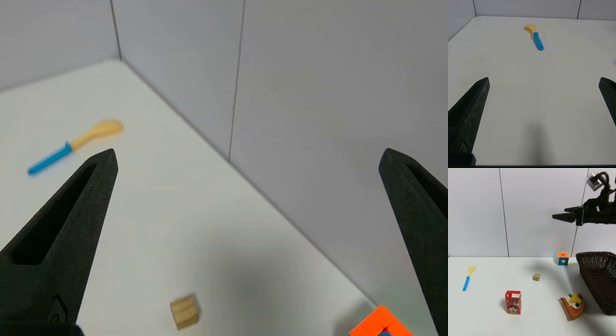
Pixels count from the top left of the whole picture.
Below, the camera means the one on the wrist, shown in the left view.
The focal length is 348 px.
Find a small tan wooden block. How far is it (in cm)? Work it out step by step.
Position in the image: (184, 311)
Edges: (180, 297), (191, 326)
Size in pixels = √((191 - 180)² + (326 - 297)²) = 31 px
Physical size ≈ 3.7 cm
Distance from the camera = focal length · physical size / size in pixels = 348 · 3.7 / 31 = 41.5 cm
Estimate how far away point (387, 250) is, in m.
0.383
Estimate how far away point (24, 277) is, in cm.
7.3
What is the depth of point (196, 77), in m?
0.559
